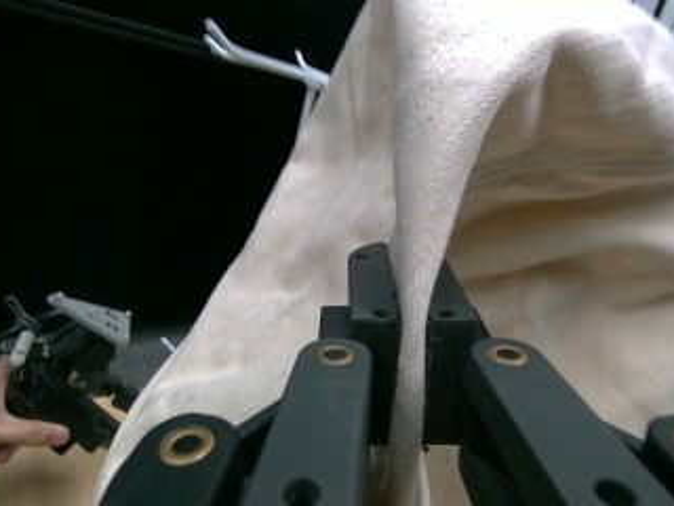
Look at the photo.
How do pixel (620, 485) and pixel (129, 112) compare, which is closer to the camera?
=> Pixel (620, 485)
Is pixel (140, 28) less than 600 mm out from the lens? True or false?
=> False
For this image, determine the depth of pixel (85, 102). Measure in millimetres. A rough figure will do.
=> 1078 mm
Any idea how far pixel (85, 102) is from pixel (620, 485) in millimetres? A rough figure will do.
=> 1257 mm
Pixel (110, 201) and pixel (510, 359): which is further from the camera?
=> Pixel (110, 201)
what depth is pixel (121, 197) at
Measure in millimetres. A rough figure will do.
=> 1219 mm
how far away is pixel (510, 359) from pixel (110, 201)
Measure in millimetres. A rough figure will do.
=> 1305 mm
